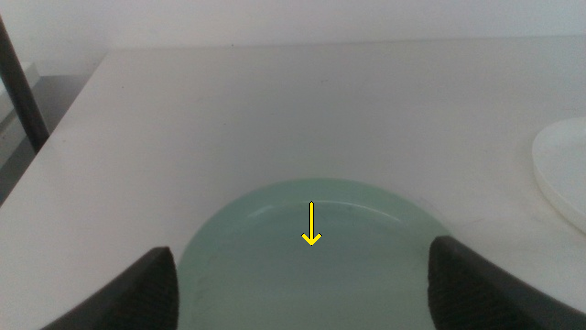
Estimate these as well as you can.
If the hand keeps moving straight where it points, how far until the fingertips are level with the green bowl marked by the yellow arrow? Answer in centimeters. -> 15.3 cm
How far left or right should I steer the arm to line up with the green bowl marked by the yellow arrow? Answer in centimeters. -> Right: 0.9 cm
